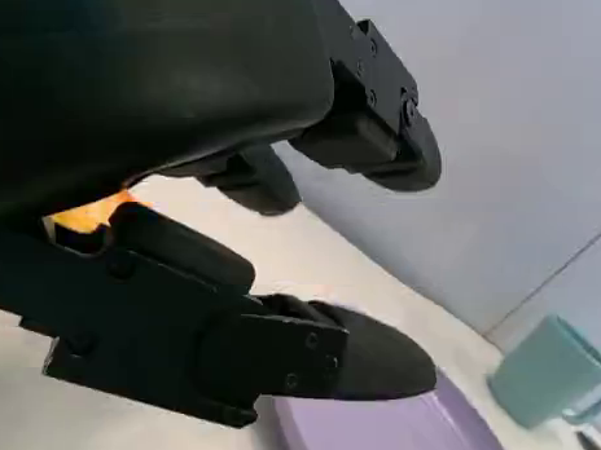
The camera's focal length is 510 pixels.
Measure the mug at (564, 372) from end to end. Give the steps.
Actual span ~ 11.1 cm
Endpoints: (516, 421), (592, 345)
Span in the image = sqrt((592 - 516)**2 + (421 - 345)**2) = 107 px
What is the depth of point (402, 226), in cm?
58.6
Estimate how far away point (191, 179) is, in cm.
41.1
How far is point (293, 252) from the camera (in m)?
0.44
